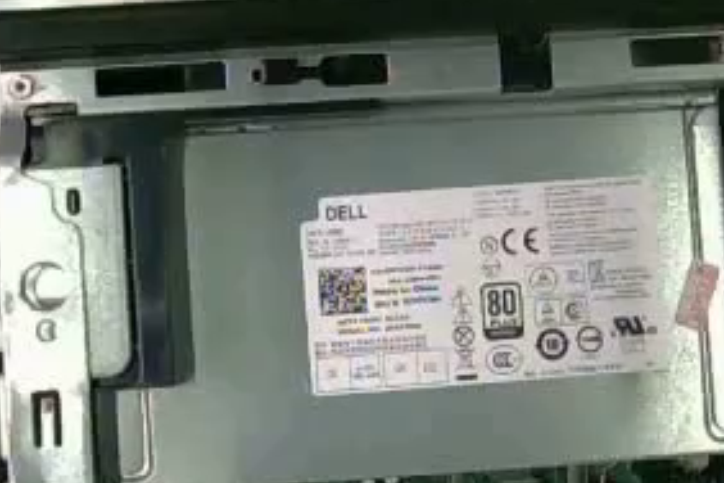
Q1. To grasp the white printed sticker seen at [491, 283], what opening width is needed?
A1. roughly 4.2 cm

Q2. Sanity check: how long is the white printed sticker seen at [491, 283] really?
A2. roughly 7.6 cm

Q3. Distance of the white printed sticker seen at [491, 283] from the lens?
A3. roughly 22.0 cm

